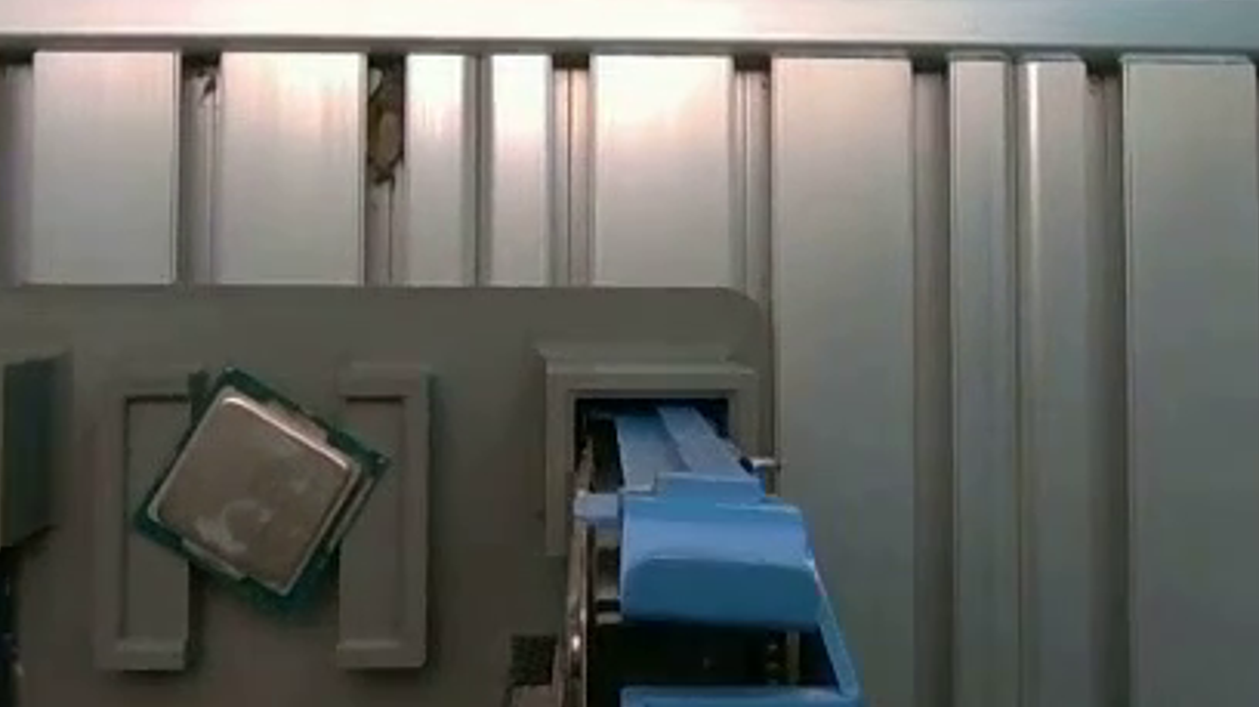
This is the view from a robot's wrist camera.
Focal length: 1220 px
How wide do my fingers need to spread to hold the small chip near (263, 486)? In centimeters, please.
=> 3.6 centimeters
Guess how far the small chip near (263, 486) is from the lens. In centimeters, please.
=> 24.0 centimeters
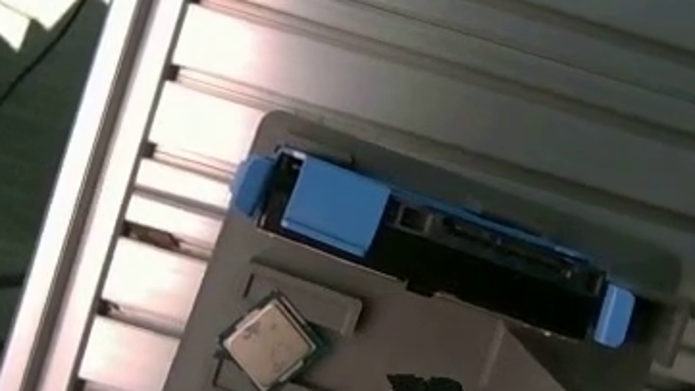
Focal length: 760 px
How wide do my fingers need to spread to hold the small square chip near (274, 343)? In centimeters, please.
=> 3.6 centimeters
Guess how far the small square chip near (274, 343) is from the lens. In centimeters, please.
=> 35.1 centimeters
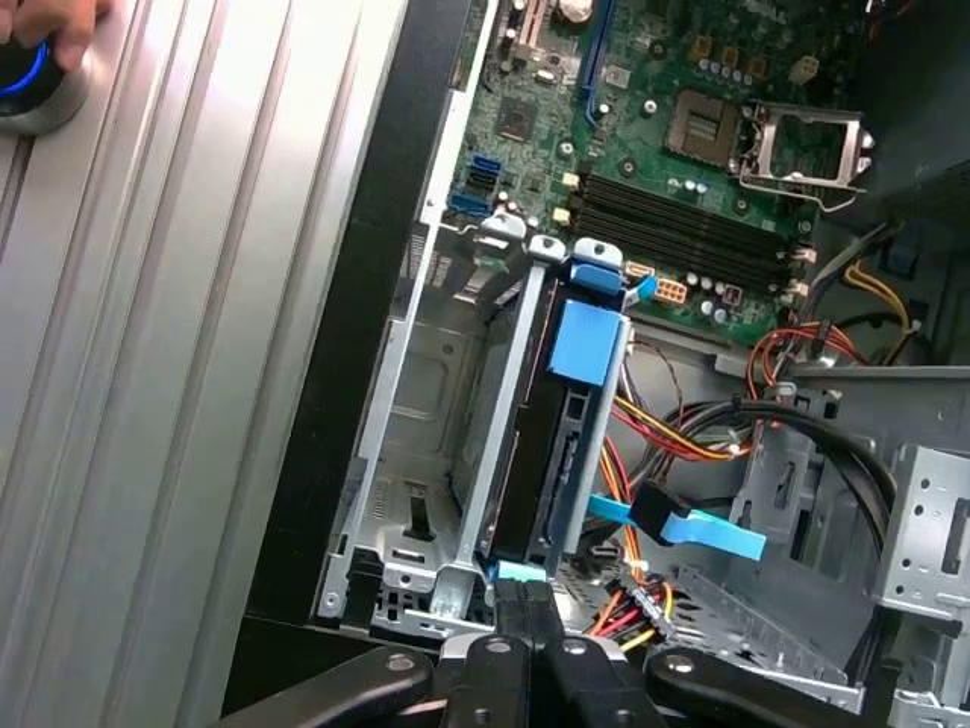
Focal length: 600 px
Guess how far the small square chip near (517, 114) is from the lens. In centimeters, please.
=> 34.5 centimeters
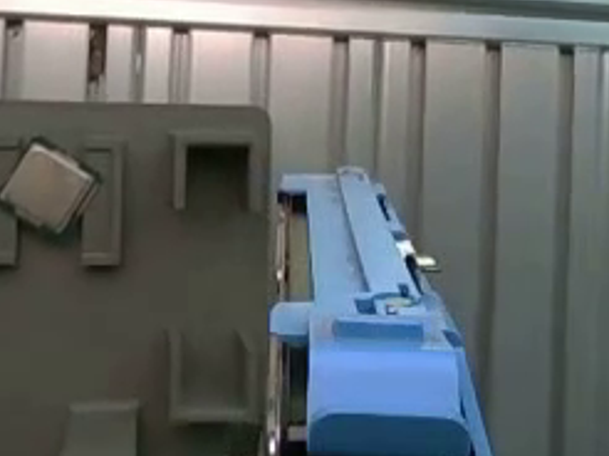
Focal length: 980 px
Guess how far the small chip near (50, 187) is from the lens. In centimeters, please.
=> 45.1 centimeters
